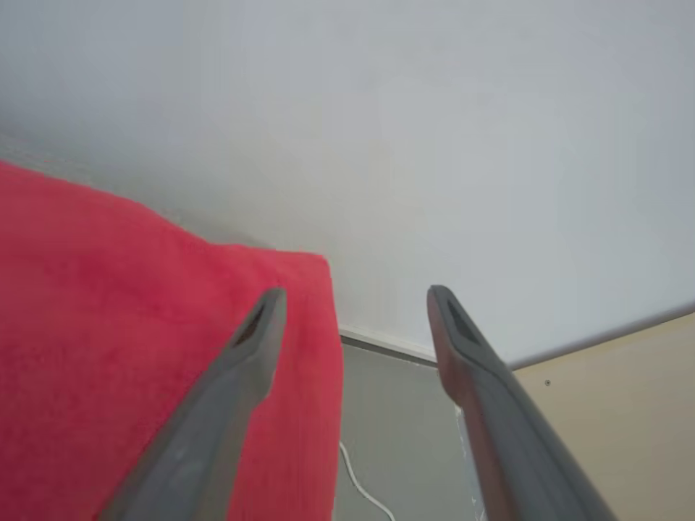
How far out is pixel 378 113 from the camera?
331 millimetres

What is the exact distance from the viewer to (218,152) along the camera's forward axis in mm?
357

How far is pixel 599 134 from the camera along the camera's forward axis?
0.348 meters

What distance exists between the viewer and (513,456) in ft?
0.192

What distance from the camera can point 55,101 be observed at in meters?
0.315

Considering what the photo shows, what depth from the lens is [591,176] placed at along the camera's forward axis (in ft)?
1.273

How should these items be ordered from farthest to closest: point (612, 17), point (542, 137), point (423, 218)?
1. point (423, 218)
2. point (542, 137)
3. point (612, 17)

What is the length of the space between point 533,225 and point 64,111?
0.508 metres

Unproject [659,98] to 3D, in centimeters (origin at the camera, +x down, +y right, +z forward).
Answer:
(-15.4, 29.4, 31.8)

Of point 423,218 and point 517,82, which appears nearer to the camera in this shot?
point 517,82

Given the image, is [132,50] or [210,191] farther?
[210,191]

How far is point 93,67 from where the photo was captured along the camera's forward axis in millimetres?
296

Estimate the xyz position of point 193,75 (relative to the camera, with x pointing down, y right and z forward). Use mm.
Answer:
(-149, -123, 303)

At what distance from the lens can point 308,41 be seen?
0.286 m

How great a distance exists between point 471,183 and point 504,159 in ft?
0.133

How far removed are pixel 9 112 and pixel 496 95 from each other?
0.425 meters

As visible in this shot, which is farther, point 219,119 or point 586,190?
point 586,190

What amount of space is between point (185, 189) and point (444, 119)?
0.885 feet

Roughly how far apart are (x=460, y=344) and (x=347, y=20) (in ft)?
0.910

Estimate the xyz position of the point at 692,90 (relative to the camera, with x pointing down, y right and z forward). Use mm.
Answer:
(-160, 321, 310)

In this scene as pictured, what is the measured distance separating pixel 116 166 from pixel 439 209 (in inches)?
13.47

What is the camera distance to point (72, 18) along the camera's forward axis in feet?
0.886

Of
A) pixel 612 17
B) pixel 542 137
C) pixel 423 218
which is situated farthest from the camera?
pixel 423 218
